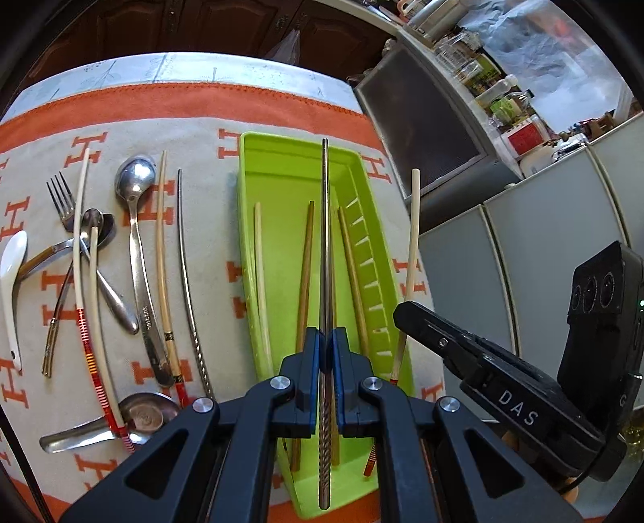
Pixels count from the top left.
What's the distance from my viewpoint to the surface at (296,468) (centimetres)? Round it. Format: JSON
Answer:
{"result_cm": 16}
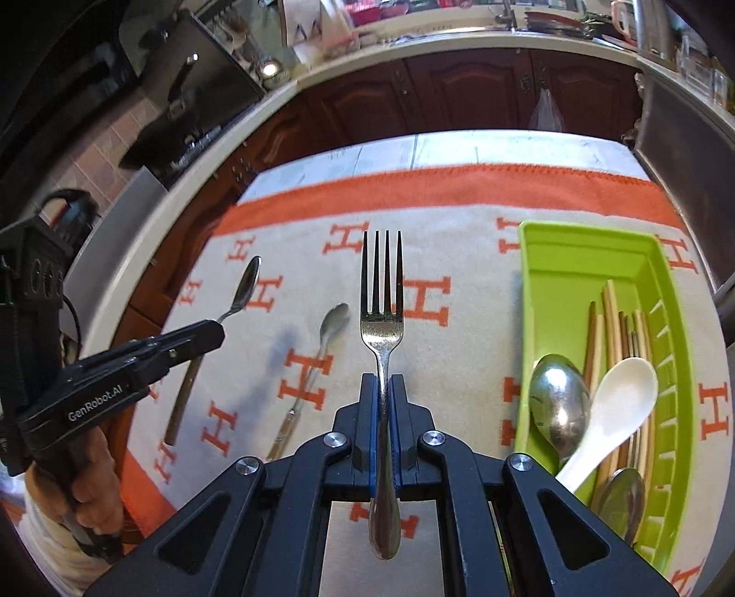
What's the distance from my viewpoint to the surface at (217,284) (centimetres)? Round it. Format: JSON
Answer:
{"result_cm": 33}
